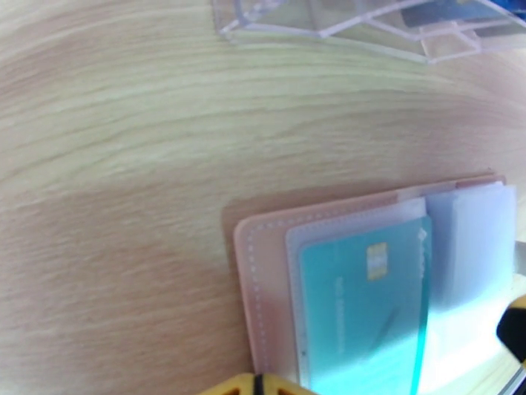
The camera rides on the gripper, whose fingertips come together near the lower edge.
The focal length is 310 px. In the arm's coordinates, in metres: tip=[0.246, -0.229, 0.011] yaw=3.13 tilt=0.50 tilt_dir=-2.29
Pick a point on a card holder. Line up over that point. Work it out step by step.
Card holder: at (267, 297)
Where the gripper would land: (253, 375)
Error right in the picture ≈ 0.003 m
Error up in the picture ≈ 0.029 m
Picture right, in the arm's axes = (cos(yaw), sin(yaw)) = (cos(3.13), sin(3.13)) = (-1.000, 0.012)
Picture up, in the arm's axes = (-sin(yaw), cos(yaw)) = (-0.012, -1.000)
Move = error right · picture right + error up · picture up = 0.003 · (-1.000, 0.012) + 0.029 · (-0.012, -1.000) = (-0.003, -0.029) m
Goal = tip + move = (0.246, -0.229) + (-0.003, -0.029) = (0.243, -0.258) m
Distance to move = √((-0.003)² + (-0.029)²) = 0.029 m
Lined up before moving (within 0.02 m)? 0.029 ≥ 0.02, so no
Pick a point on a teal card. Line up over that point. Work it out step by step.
Teal card: at (363, 312)
Where the gripper would land: (253, 375)
Error right in the picture ≈ 0.035 m
Error up in the picture ≈ 0.021 m
Picture right, in the arm's axes = (cos(yaw), sin(yaw)) = (cos(3.13), sin(3.13)) = (-1.000, 0.012)
Picture up, in the arm's axes = (-sin(yaw), cos(yaw)) = (-0.012, -1.000)
Move = error right · picture right + error up · picture up = 0.035 · (-1.000, 0.012) + 0.021 · (-0.012, -1.000) = (-0.035, -0.021) m
Goal = tip + move = (0.246, -0.229) + (-0.035, -0.021) = (0.211, -0.250) m
Distance to move = √((-0.035)² + (-0.021)²) = 0.041 m
Lined up before moving (within 0.02 m)? 0.041 ≥ 0.02, so no
